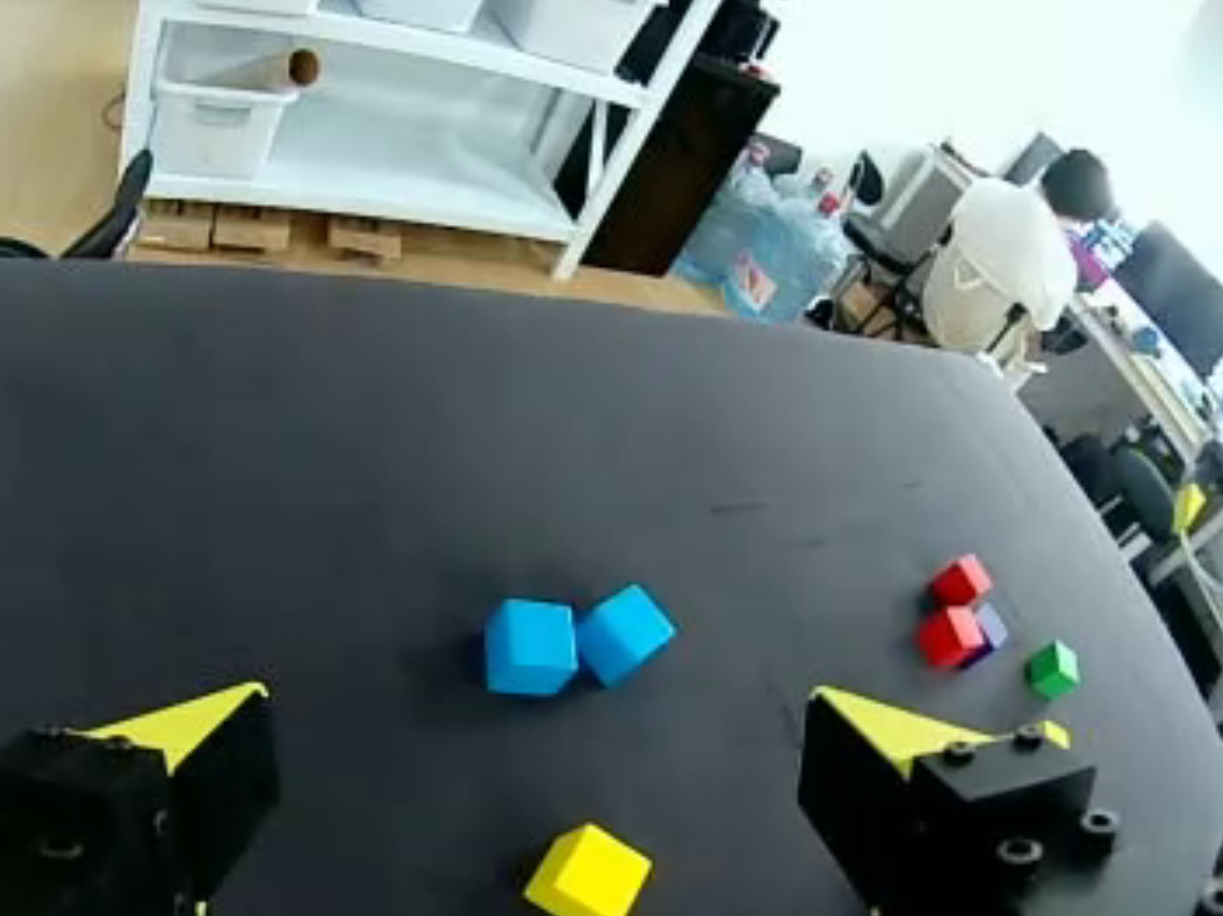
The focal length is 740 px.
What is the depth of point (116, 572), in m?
0.257
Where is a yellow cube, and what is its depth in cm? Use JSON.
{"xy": [590, 875], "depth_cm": 22.8}
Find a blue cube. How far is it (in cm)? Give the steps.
Position in the image: (527, 632)
Endpoints: (486, 647), (576, 647)
Apparent size = 576 - 486 = 90 px
Physical size ≈ 3.7 cm
Depth = focal length × physical size / apparent size = 740 × 3.7 / 90 = 30.4 cm
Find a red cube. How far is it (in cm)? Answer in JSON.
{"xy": [956, 639], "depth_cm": 40.0}
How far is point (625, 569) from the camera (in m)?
0.372
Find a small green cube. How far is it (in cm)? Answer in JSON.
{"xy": [1054, 673], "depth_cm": 42.7}
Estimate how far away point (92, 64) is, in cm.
188.5
